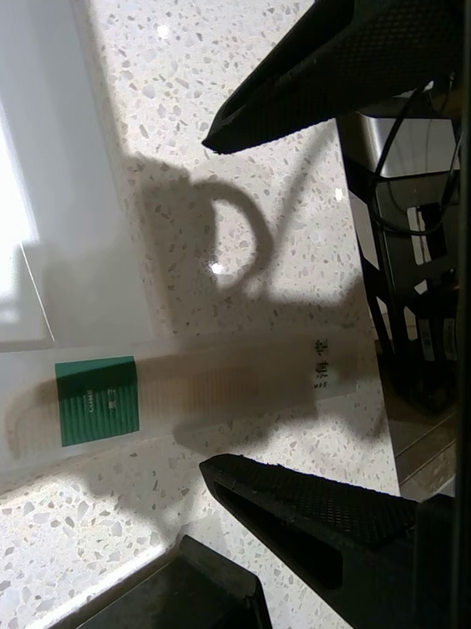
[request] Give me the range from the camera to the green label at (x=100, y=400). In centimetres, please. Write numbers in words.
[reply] Fifteen centimetres.
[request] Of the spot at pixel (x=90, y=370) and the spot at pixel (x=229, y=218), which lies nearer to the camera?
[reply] The spot at pixel (x=90, y=370).
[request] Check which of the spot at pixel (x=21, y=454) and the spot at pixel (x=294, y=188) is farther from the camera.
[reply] The spot at pixel (x=294, y=188).
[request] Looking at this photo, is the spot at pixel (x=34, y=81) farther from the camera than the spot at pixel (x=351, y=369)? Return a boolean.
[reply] False
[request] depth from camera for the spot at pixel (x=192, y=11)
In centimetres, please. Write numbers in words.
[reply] Nineteen centimetres.
